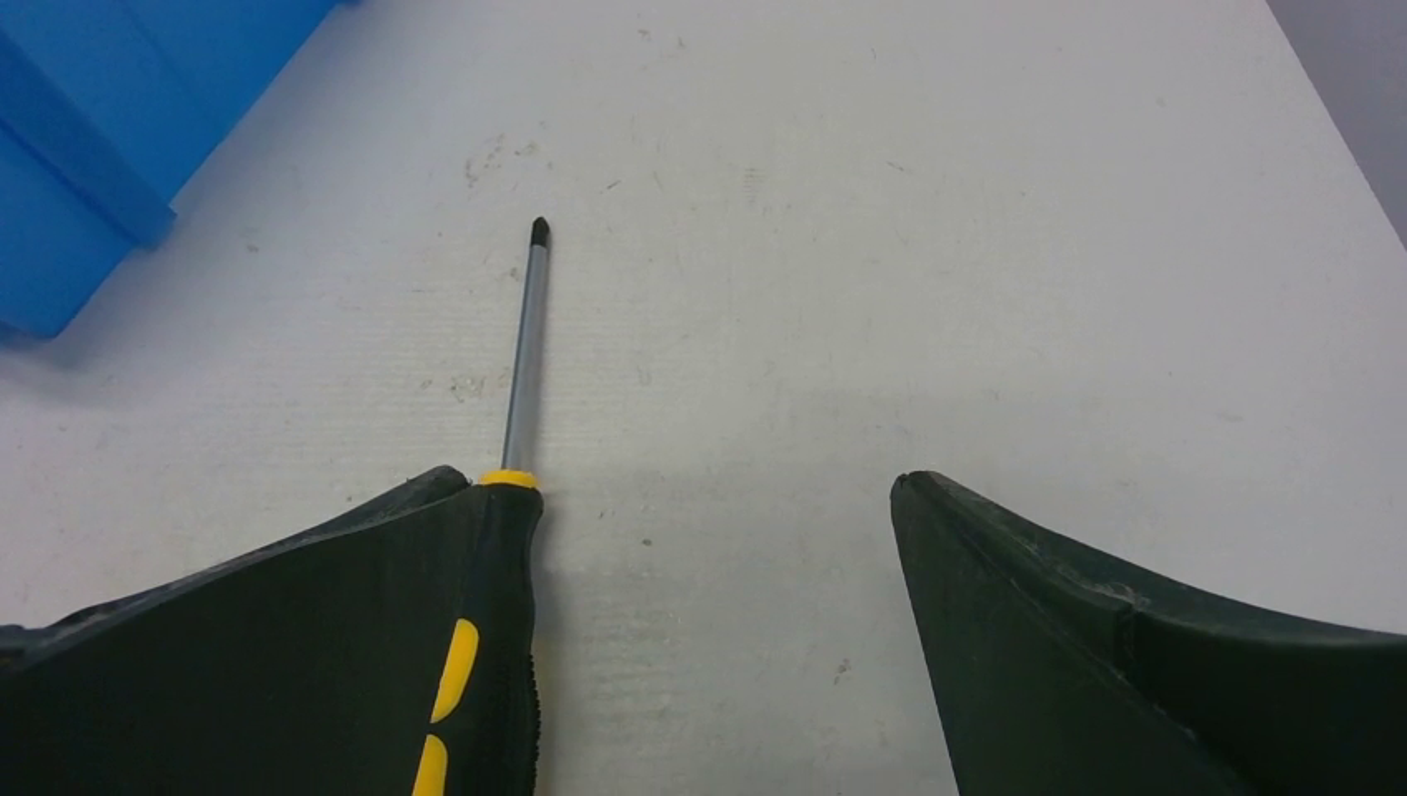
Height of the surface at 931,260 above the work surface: 0 mm
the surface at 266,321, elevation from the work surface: 0 mm
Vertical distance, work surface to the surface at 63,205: 30 mm
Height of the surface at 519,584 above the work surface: 16 mm
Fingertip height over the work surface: 62 mm
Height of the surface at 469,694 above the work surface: 27 mm
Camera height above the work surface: 204 mm
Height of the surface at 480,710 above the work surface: 27 mm
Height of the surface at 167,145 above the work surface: 16 mm
